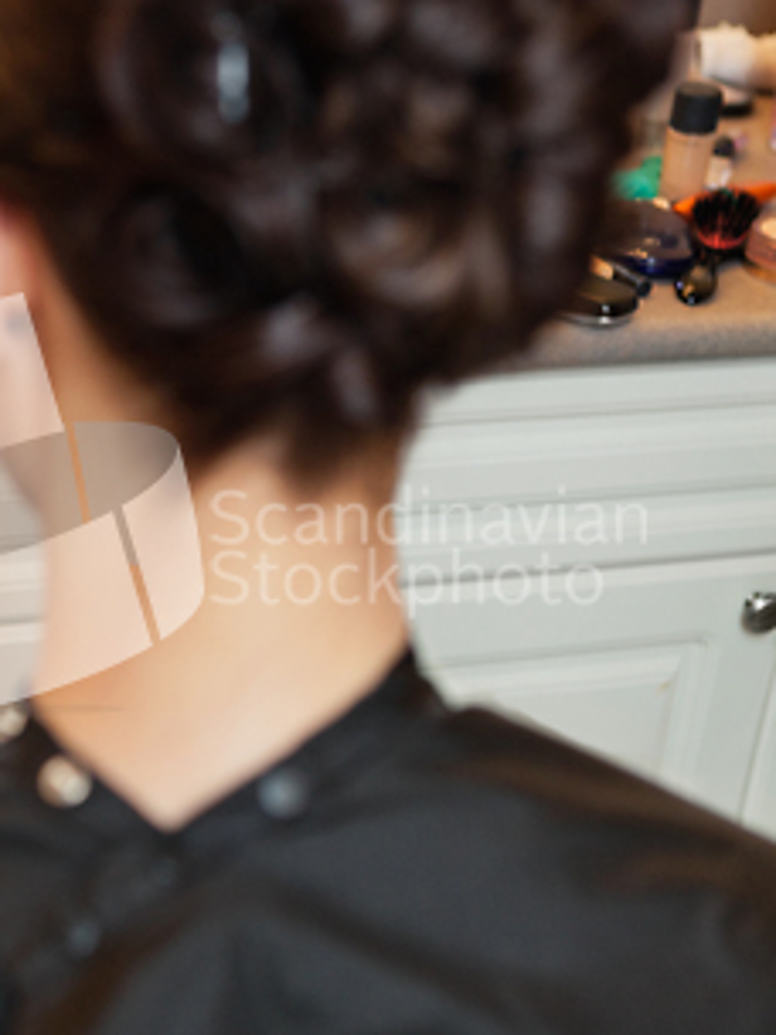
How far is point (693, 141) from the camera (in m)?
1.470
